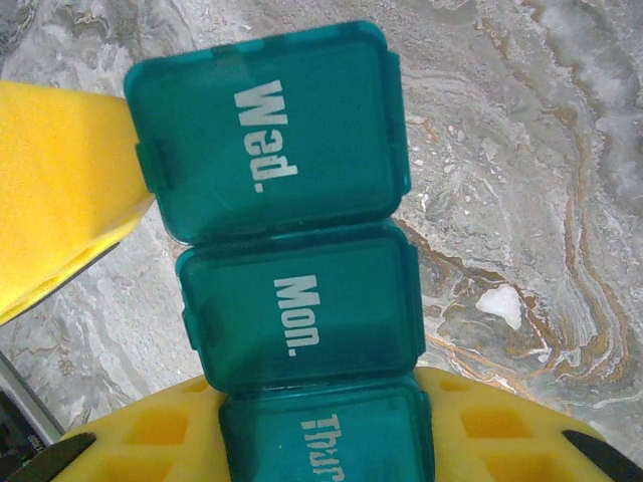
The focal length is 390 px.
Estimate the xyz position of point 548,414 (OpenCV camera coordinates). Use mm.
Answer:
(40, 31, 69)

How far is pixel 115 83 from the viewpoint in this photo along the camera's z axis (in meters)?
0.324

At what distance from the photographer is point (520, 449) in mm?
58

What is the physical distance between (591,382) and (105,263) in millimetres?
343

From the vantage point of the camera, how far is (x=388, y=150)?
2.40 inches

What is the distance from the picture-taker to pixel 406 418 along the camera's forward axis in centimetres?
7.1

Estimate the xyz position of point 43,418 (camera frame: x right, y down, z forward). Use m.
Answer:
(-0.265, 0.168, 0.369)

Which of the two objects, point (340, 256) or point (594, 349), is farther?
point (594, 349)

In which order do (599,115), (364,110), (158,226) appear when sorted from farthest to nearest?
(158,226) → (599,115) → (364,110)

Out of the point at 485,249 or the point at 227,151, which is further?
the point at 485,249

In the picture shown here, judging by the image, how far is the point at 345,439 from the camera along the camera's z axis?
72 mm

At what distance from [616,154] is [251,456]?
186mm

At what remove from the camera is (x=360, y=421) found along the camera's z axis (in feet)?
0.233

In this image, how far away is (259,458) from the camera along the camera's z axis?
74mm

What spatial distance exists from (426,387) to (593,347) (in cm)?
13.3

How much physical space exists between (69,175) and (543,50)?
0.201 m

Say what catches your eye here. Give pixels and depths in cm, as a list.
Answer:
- small teal plastic pill box (291, 231): 6.5 cm

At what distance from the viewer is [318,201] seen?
63 mm
